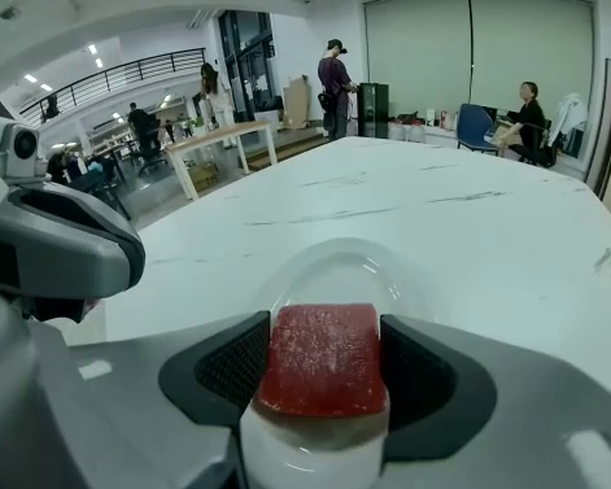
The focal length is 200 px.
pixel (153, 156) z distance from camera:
3.4 meters
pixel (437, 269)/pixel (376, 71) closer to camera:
pixel (437, 269)
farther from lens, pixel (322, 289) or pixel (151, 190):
pixel (151, 190)
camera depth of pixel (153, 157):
3.4 meters
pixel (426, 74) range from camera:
2.0 meters
